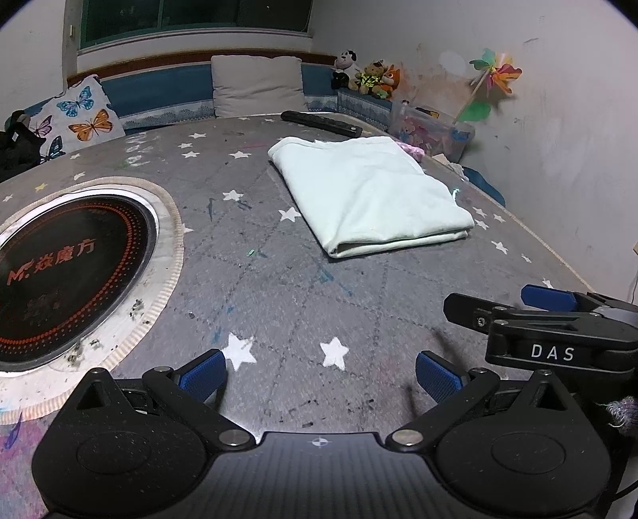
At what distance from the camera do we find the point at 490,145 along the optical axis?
1290mm

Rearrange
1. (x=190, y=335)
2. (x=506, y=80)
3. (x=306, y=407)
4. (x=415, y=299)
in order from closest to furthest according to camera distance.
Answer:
(x=306, y=407)
(x=190, y=335)
(x=415, y=299)
(x=506, y=80)

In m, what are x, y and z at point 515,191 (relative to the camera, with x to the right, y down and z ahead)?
(1.015, -0.463, 1.258)

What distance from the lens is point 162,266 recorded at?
210 mm

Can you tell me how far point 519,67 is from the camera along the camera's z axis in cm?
92.9

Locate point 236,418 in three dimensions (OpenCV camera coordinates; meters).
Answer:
(-0.045, 0.073, 0.140)

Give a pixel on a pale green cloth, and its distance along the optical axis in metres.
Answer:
(370, 191), 0.296 metres

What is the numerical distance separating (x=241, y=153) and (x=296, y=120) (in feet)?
0.698

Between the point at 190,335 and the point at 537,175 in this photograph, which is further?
the point at 537,175

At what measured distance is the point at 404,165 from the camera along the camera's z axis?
0.347 m

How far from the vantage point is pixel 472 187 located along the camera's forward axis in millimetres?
437

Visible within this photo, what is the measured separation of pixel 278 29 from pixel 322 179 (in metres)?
2.759

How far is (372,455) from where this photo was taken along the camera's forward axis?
5.4 centimetres

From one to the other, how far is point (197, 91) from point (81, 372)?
73.60 inches

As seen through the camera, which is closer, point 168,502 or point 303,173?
point 168,502

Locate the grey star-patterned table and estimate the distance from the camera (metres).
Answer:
[278,295], 0.207 metres

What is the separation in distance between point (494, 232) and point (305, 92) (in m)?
1.925

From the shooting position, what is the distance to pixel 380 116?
161.6 centimetres

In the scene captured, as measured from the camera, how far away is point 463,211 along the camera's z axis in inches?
11.85

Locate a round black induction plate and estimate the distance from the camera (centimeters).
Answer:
(67, 272), 18.8 centimeters
